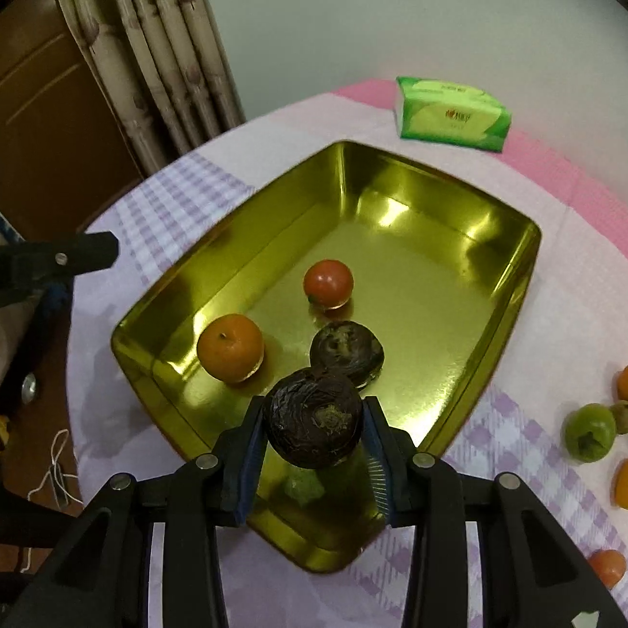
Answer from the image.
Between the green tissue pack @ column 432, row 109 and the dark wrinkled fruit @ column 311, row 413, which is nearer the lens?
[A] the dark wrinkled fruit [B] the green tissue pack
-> A
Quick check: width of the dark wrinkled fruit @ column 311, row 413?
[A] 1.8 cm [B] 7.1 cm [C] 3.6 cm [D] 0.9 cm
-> C
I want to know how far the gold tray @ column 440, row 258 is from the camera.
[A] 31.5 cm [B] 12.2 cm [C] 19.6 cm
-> C
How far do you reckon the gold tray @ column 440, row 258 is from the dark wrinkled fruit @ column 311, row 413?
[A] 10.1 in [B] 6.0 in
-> B
